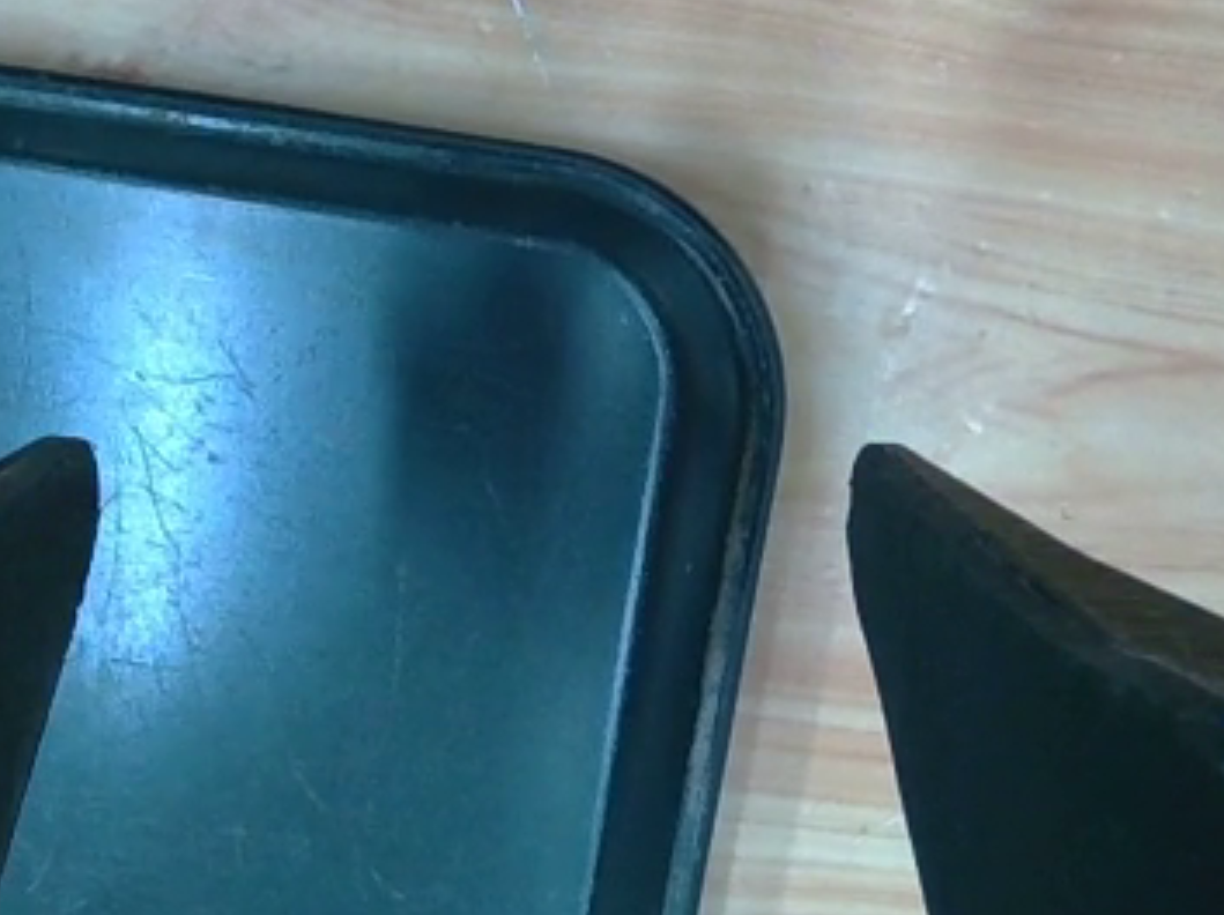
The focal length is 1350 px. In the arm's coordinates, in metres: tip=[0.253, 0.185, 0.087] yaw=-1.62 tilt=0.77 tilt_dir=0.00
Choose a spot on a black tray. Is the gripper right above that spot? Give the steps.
Black tray: at (421, 400)
Spot straight below the gripper: (507, 379)
Offset right in the picture ≈ -0.015 m
Offset up in the picture ≈ -0.004 m
Picture right, in the arm's axes = (cos(yaw), sin(yaw)) = (cos(-1.62), sin(-1.62)) = (-0.049, -0.999)
Picture up, in the arm's axes = (-sin(yaw), cos(yaw)) = (0.999, -0.049)
Move = offset right × picture right + offset up × picture up = -0.015 × (-0.049, -0.999) + (-0.004) × (0.999, -0.049) = (-0.003, 0.015) m
Goal = tip + move = (0.253, 0.185) + (-0.003, 0.015) = (0.250, 0.200) m
Length of the move = √((-0.003)² + 0.015²) = 0.015 m
Lined up (within 0.02 m)? 0.015 < 0.02, so yes
